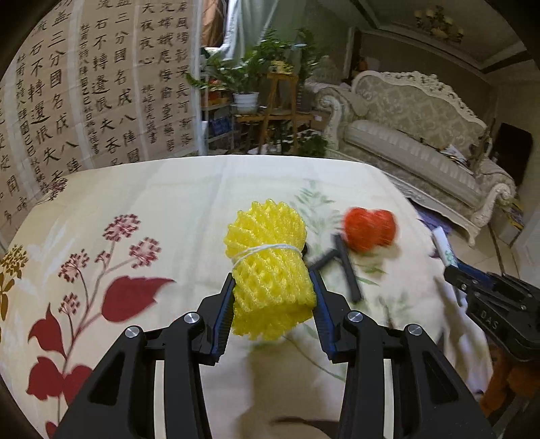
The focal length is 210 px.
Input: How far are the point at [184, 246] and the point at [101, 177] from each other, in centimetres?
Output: ~29.7 centimetres
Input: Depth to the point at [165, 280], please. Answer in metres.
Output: ~0.176 metres
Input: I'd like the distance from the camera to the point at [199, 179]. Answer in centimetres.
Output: ~30.8 centimetres
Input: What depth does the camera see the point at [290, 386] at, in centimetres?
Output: ~12.0 centimetres
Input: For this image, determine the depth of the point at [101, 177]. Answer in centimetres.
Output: ~30.6 centimetres
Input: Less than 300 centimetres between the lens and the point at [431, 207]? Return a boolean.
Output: true
